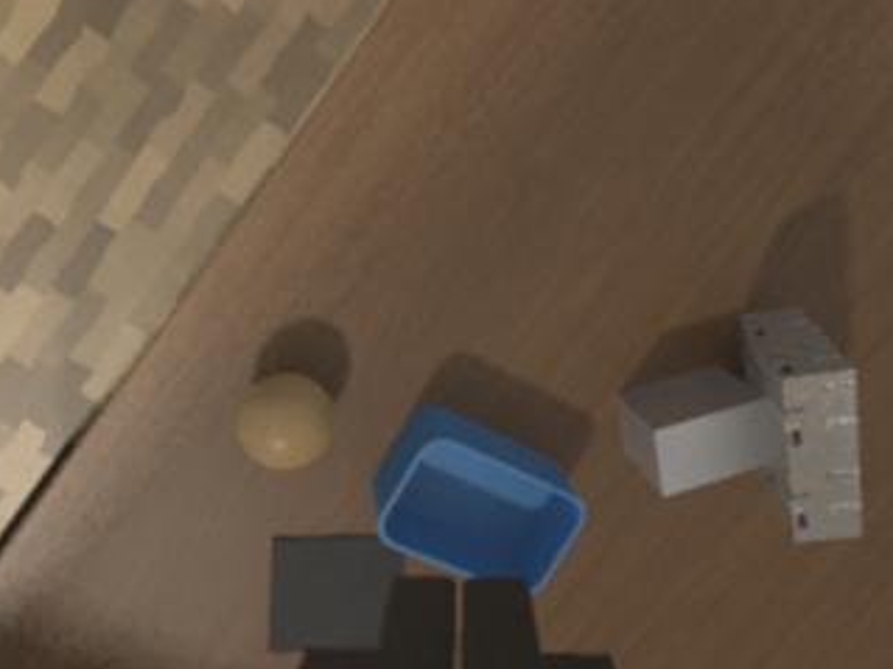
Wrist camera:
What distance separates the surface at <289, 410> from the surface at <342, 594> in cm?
17.2 cm
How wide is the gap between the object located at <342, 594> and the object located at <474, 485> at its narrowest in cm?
1.5 cm
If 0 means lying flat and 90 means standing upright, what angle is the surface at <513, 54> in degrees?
0 deg
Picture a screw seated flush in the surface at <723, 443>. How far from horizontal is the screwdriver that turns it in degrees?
90 deg
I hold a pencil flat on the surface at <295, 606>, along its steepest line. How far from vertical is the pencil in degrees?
90 deg
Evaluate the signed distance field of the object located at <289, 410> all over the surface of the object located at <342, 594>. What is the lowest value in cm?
7.3 cm
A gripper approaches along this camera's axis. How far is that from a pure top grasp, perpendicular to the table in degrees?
21 deg
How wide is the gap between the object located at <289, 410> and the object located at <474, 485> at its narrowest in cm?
4.6 cm
